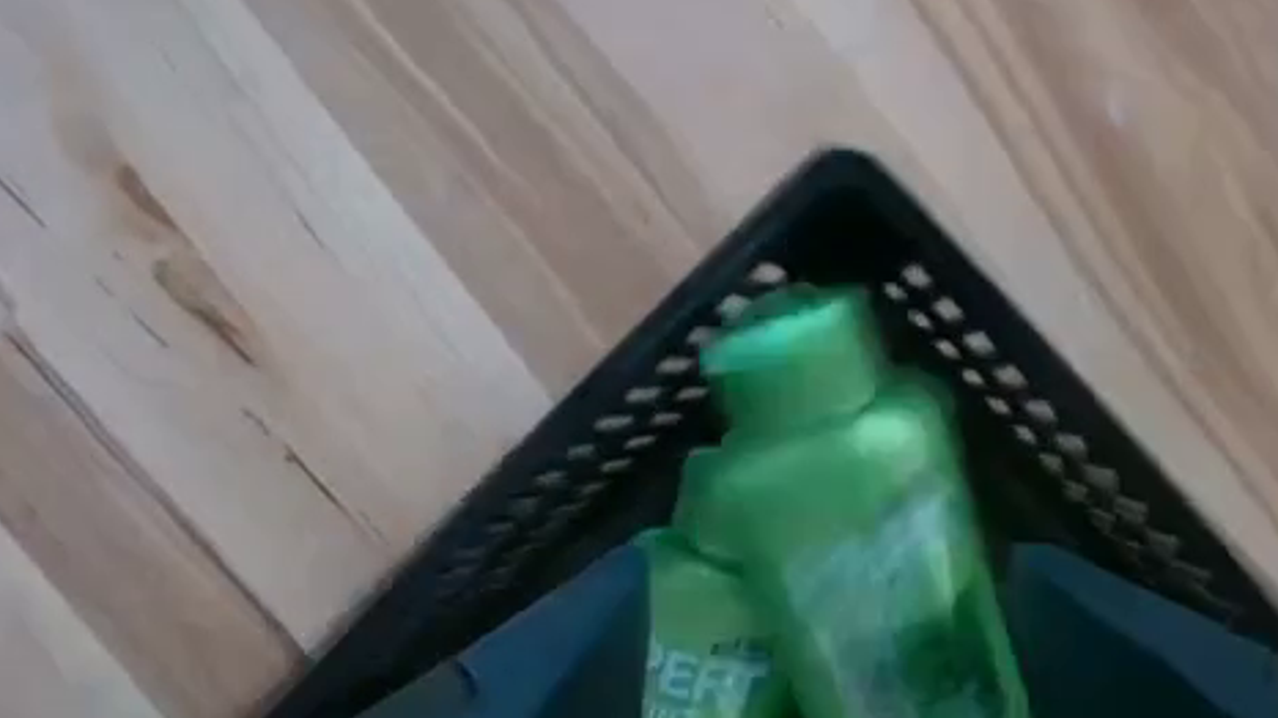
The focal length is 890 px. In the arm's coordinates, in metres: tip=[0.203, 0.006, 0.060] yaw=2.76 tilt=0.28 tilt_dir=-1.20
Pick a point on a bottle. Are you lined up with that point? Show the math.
Bottle: at (837, 467)
Where the gripper would land: (862, 521)
Error right in the image ~ -0.003 m
Error up in the image ~ 0.008 m
Image right, in the arm's axes = (cos(yaw), sin(yaw)) = (cos(2.76), sin(2.76)) = (-0.928, 0.372)
Image up, in the arm's axes = (-sin(yaw), cos(yaw)) = (-0.372, -0.928)
Move = error right * image right + error up * image up = -0.003 * (-0.928, 0.372) + 0.008 * (-0.372, -0.928) = (0.000, -0.009) m
Target = tip + move = (0.203, 0.006) + (0.000, -0.009) = (0.203, -0.003) m
Distance to move = sqrt(0.000**2 + (-0.009)**2) = 0.009 m
Lined up (within 0.02 m)? 0.009 < 0.02, so yes
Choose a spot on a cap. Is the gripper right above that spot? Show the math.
Cap: at (793, 365)
Where the gripper would land: (862, 521)
Error right in the image ~ -0.009 m
Error up in the image ~ 0.023 m
Image right, in the arm's axes = (cos(yaw), sin(yaw)) = (cos(2.76), sin(2.76)) = (-0.928, 0.372)
Image up, in the arm's axes = (-sin(yaw), cos(yaw)) = (-0.372, -0.928)
Move = error right * image right + error up * image up = -0.009 * (-0.928, 0.372) + 0.023 * (-0.372, -0.928) = (0.000, -0.025) m
Target = tip + move = (0.203, 0.006) + (0.000, -0.025) = (0.203, -0.019) m
Distance to move = sqrt(0.000**2 + (-0.025)**2) = 0.025 m
Lined up (within 0.02 m)? 0.025 >= 0.02, so no
